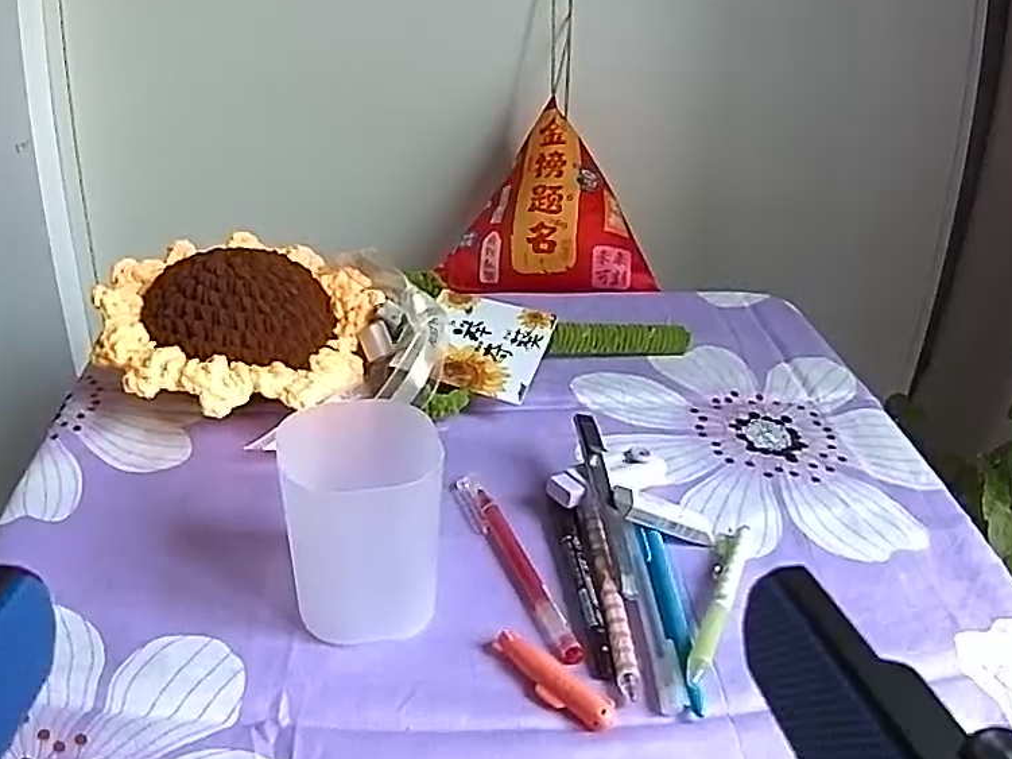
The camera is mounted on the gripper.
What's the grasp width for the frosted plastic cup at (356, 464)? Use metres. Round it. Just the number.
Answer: 0.06
